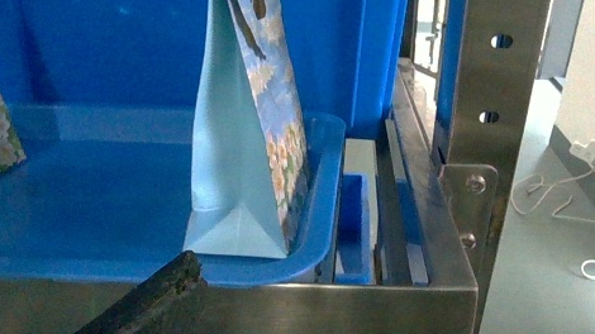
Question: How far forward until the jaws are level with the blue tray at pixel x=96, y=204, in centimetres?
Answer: 19.3 cm.

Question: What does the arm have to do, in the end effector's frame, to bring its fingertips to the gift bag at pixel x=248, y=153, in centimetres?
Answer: Left: 7.3 cm / down: 6.4 cm / forward: 15.5 cm.

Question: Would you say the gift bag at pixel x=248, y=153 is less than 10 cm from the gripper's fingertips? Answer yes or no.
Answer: No.

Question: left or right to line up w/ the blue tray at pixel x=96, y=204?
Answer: Left.

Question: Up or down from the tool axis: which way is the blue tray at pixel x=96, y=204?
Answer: Down.

